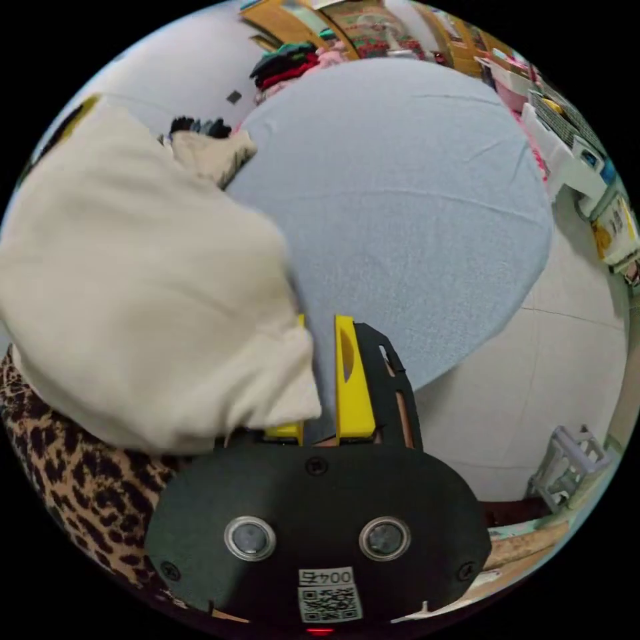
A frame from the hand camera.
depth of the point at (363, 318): 20.8 cm
